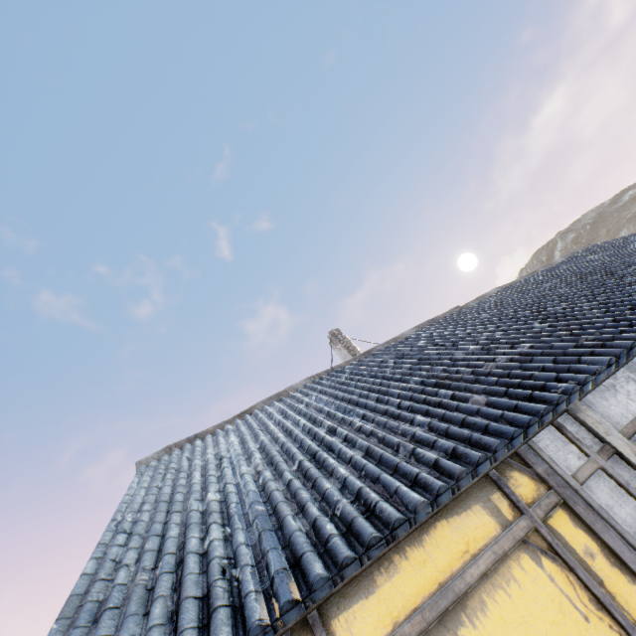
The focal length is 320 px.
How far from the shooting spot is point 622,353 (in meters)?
2.87

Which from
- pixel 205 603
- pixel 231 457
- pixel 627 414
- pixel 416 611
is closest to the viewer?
pixel 205 603

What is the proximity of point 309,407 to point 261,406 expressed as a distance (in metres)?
1.51

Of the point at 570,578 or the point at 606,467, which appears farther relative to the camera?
the point at 606,467

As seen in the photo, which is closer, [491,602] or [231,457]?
[491,602]

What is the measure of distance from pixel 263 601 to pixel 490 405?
7.62 feet

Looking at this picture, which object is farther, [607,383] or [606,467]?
[607,383]

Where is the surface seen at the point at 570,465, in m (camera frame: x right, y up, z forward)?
(2.25, -1.31, 2.82)

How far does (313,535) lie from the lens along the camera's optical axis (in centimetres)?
218

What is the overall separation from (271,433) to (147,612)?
244cm

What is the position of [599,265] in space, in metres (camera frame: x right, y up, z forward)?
(6.04, 1.12, 6.81)

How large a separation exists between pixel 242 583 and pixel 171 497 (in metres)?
2.28

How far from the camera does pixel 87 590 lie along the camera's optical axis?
2574 mm

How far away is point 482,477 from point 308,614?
169 cm

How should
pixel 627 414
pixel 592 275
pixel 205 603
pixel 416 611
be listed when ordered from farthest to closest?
pixel 592 275 → pixel 627 414 → pixel 416 611 → pixel 205 603

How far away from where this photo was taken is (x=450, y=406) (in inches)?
124

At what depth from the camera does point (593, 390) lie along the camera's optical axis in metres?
3.30

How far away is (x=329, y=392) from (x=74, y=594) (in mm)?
3590

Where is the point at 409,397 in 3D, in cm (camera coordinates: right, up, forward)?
(109, -93, 376)

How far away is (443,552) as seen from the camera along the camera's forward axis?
2.38 m

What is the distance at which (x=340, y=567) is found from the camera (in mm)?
1802

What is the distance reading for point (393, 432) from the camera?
315 centimetres

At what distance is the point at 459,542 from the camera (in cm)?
243
